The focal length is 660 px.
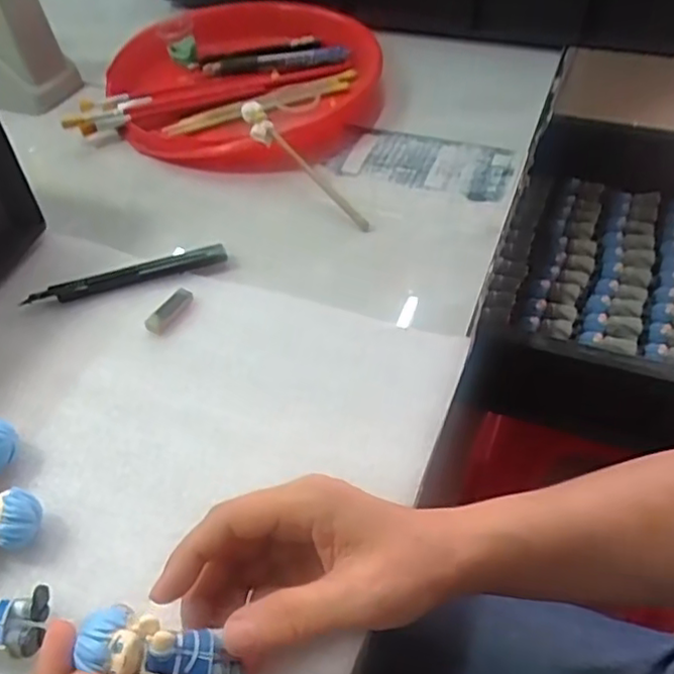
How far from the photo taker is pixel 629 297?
75.0 cm

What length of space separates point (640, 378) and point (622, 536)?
32.3cm

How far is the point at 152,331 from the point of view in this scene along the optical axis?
417 mm

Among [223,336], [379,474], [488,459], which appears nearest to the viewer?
[379,474]

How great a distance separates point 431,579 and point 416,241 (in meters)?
0.279

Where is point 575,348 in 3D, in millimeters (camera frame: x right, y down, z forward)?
(216, 11, 604)

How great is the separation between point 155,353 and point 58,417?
7.0 cm

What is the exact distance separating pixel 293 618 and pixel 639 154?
83.1cm

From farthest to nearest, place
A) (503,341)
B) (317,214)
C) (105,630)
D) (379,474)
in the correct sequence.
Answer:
(503,341) > (317,214) > (379,474) > (105,630)

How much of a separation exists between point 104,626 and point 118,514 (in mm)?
104

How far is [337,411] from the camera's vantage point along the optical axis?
0.375 m

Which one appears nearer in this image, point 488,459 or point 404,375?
point 404,375

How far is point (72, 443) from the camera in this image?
0.361m

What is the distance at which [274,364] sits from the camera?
0.402m

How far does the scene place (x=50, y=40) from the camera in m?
0.621

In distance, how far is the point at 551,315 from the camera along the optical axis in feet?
2.396

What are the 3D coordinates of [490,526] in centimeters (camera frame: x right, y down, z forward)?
(6.8, 8.4, 29.0)

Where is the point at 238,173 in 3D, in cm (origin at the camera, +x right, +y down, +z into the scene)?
(-8.3, -13.7, 55.8)

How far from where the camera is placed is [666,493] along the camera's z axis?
32.0 cm

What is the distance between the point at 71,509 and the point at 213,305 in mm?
162

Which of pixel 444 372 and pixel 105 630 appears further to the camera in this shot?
pixel 444 372

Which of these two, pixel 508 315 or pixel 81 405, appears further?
pixel 508 315

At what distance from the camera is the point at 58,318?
426mm
